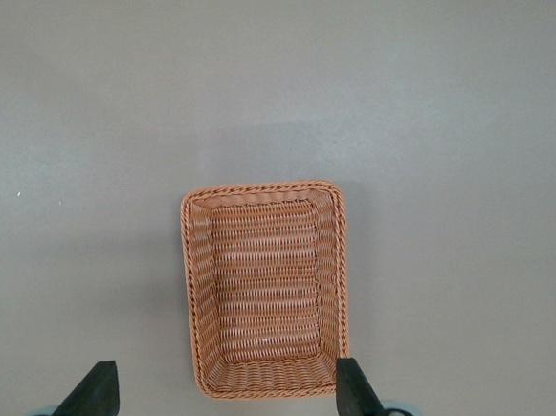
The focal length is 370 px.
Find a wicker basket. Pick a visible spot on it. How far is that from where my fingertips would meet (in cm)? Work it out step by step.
Where the fingertips would meet: pixel (227, 365), depth: about 16.4 cm
Wicker basket: pixel (265, 243), depth: about 60.2 cm
Forward = object depth - fingertip depth = 60.2 - 16.4 = 43.8 cm
Right of the fingertips: about 3.2 cm
Down from the fingertips: about -4.0 cm
Distance = sqrt(forward^2 + right^2 + down^2) = sqrt(43.8^2 + 3.2^2 + (-4.0)^2) = 44.1 cm
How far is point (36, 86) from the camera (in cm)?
58.7
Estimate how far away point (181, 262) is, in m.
0.614
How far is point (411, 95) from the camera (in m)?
0.560
